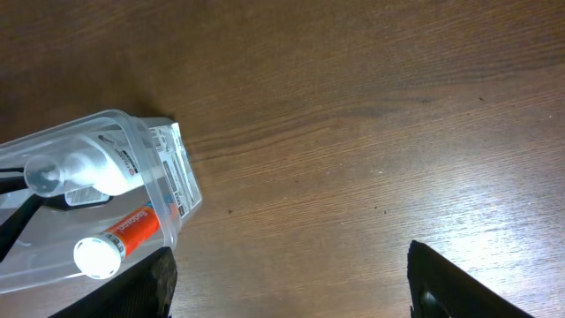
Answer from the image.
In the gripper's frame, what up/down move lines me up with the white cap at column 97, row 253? 2.9 in down
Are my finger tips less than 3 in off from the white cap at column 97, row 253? No
